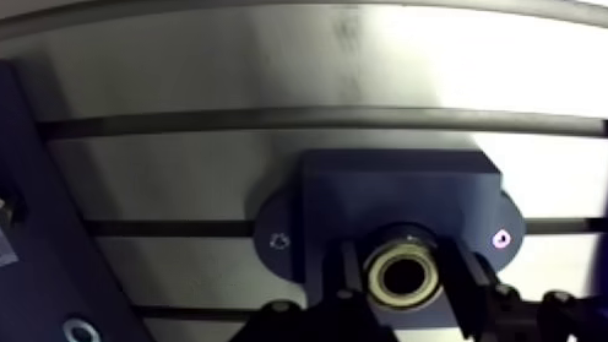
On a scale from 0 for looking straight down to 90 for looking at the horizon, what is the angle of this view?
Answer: About 23°.
